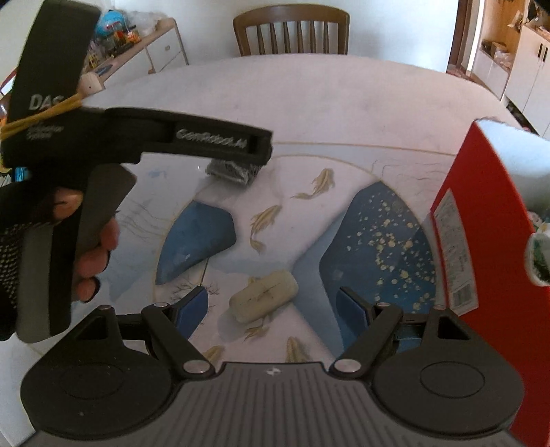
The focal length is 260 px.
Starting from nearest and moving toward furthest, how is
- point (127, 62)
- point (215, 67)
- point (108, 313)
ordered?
point (108, 313), point (215, 67), point (127, 62)

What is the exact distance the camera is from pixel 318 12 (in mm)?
703

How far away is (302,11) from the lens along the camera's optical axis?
71.6 cm

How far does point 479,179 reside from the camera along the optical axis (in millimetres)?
128

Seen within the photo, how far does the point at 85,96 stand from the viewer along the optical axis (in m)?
0.539

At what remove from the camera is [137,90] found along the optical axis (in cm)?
45.3

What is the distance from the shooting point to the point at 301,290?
7.64 inches

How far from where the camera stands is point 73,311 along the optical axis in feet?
0.666

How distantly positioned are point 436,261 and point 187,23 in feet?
4.205

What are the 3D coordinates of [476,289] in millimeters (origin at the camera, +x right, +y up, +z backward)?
(136, -40, -128)

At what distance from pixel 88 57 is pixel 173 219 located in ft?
3.210

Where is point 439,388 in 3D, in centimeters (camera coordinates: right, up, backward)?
(3.8, -3.6, -4.1)

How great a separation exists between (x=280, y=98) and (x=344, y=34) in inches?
29.22

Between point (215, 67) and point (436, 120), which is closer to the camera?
point (436, 120)

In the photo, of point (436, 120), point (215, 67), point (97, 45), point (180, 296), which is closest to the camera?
point (180, 296)

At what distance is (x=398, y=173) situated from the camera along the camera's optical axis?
0.243 meters

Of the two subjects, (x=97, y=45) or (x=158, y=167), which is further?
(x=97, y=45)

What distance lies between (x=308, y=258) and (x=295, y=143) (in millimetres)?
142

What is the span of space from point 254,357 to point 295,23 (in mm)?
1109

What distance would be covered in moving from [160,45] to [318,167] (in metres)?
0.984

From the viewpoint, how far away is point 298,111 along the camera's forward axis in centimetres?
31.7

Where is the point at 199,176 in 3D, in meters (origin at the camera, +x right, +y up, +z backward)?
(-0.081, 0.058, -0.272)

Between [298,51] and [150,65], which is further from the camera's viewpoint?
[298,51]
